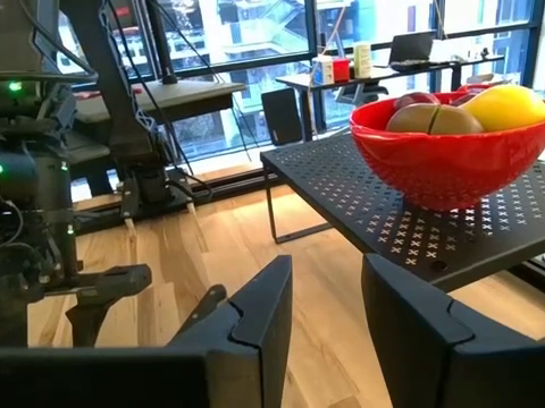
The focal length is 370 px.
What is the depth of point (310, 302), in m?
0.416
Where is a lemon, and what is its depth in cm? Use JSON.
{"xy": [509, 108], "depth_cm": 24.7}
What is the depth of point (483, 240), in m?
0.246
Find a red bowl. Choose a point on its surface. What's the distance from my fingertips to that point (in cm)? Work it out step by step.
Where the fingertips would meet: at (334, 267), depth ≈ 10.9 cm
Red bowl: at (445, 169), depth ≈ 23.8 cm
Forward = object depth - fingertip depth = 23.8 - 10.9 = 12.9 cm
Right of the fingertips ≈ 8.4 cm
Down from the fingertips ≈ -4.1 cm
Total distance = √(forward² + right² + down²) = √(12.9² + 8.4² + (-4.1)²) = 15.9 cm
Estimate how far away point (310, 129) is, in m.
2.753
